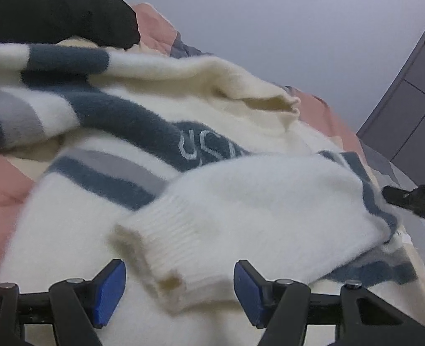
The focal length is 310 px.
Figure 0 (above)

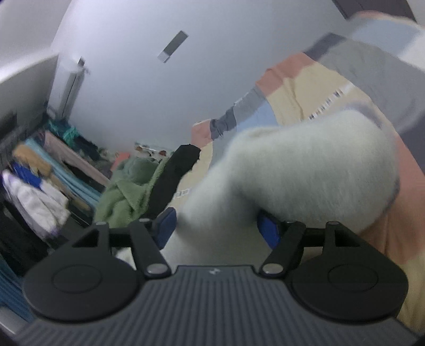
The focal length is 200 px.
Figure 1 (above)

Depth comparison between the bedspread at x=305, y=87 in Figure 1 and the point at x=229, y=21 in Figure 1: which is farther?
The point at x=229, y=21 in Figure 1

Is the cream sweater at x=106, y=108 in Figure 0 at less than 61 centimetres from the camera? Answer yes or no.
Yes

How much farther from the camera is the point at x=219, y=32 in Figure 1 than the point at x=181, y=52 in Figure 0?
76.2 centimetres

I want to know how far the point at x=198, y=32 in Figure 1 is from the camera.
141.6 centimetres

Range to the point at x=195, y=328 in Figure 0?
16.2 centimetres

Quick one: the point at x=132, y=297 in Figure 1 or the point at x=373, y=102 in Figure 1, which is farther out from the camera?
The point at x=373, y=102 in Figure 1

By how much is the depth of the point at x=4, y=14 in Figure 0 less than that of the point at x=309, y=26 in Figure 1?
90.7 centimetres

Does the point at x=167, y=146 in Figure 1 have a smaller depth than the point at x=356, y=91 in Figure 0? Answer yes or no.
No

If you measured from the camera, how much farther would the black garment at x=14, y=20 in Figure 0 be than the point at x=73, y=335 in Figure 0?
28.7 centimetres

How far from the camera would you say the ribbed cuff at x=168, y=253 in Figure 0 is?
18.6 centimetres

